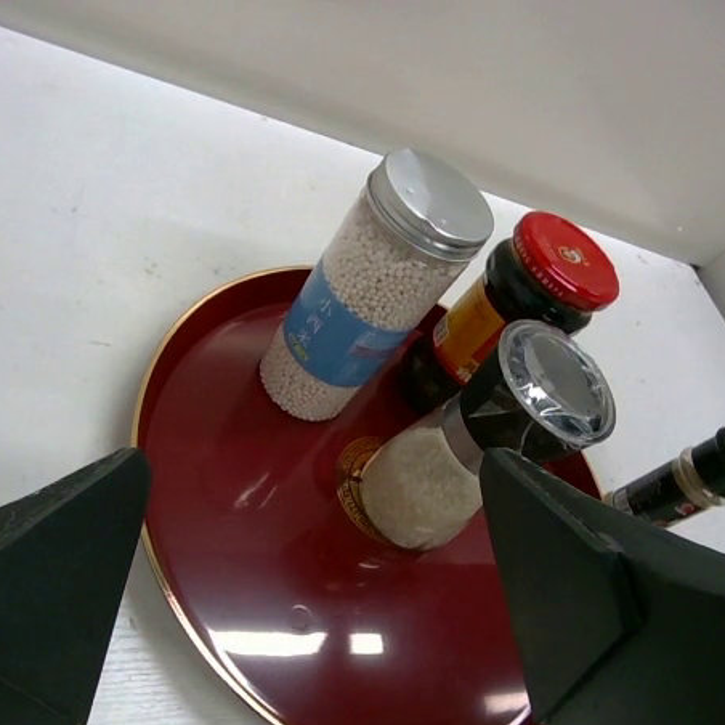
Operator: Looking at the image, how far left or right of the fingertips is the tray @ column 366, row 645?
(a) 2.2 centimeters to the left (b) 2.2 centimeters to the right
Robot: b
